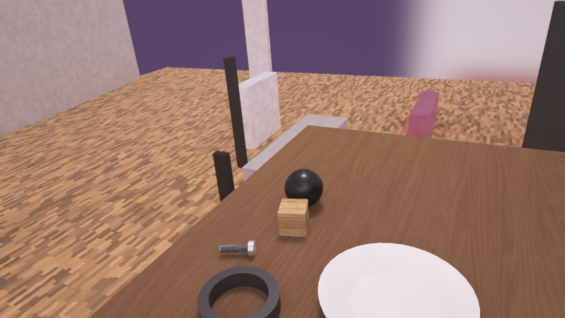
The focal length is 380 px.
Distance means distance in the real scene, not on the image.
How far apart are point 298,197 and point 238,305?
0.728ft

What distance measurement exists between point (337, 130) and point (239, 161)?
1.79 meters

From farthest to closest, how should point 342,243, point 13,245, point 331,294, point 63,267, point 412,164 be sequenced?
point 13,245
point 63,267
point 412,164
point 342,243
point 331,294

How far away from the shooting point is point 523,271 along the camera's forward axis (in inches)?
20.10

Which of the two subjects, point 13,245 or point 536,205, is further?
point 13,245

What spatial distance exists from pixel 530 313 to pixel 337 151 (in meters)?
0.52

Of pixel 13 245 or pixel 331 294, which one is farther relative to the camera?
pixel 13 245

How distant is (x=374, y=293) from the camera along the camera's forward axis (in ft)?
1.60

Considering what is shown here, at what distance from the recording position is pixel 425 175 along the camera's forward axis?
0.77m

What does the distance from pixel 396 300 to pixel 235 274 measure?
21.1cm

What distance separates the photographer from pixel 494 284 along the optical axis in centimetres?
49.3

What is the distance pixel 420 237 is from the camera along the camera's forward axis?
59.0cm

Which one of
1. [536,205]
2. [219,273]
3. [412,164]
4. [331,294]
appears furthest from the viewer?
[412,164]

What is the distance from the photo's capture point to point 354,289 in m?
0.50

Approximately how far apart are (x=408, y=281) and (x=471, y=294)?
7.7cm

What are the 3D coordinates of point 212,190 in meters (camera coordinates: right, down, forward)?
(-0.462, 0.207, 2.501)

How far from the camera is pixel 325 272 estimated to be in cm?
50.3

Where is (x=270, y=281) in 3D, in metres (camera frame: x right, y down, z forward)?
(-0.015, 0.159, 0.493)

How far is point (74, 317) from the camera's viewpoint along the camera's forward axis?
1594 millimetres

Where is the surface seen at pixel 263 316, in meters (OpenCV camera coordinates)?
(-0.022, 0.184, 0.442)

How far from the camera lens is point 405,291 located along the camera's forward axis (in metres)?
0.49

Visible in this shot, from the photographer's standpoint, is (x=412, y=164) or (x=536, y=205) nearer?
(x=536, y=205)

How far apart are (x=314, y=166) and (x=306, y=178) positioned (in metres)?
0.19
